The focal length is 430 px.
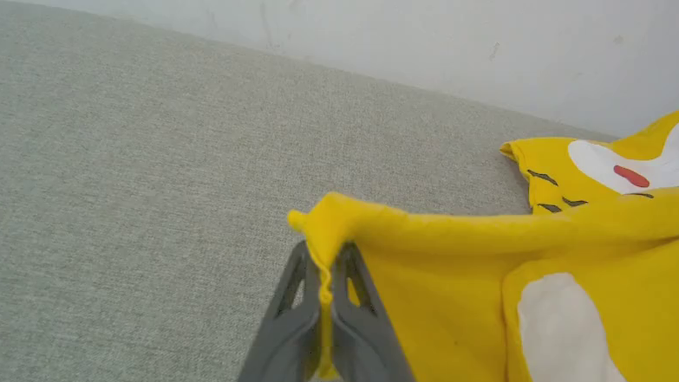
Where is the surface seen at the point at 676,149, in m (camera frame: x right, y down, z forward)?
(0.245, -0.030, 0.308)

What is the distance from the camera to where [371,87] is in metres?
0.348

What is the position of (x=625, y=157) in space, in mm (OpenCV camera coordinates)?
(206, -24, 309)

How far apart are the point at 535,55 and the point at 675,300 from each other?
360mm

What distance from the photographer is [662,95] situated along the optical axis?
51.8 cm

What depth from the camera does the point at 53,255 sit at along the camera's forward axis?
0.177 metres

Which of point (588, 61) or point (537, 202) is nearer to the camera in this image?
point (537, 202)

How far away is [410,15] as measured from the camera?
1.568 feet

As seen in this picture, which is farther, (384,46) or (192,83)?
(384,46)

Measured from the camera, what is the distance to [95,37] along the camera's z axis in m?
0.327

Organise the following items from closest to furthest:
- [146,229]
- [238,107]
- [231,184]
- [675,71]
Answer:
[146,229]
[231,184]
[238,107]
[675,71]

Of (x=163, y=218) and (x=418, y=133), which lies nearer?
(x=163, y=218)

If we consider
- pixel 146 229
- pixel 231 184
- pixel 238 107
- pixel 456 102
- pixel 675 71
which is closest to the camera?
pixel 146 229

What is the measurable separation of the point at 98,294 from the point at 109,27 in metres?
0.267

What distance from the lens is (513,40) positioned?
48.6cm

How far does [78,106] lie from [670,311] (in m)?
0.339

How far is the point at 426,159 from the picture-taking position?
10.80 inches

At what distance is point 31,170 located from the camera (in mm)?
209

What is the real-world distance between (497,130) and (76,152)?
0.927 ft

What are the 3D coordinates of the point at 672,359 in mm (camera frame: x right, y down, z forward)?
(150, 77, 190)

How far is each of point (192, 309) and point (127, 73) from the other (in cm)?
19.5

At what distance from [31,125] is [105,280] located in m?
0.121

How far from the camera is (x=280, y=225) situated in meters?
0.209
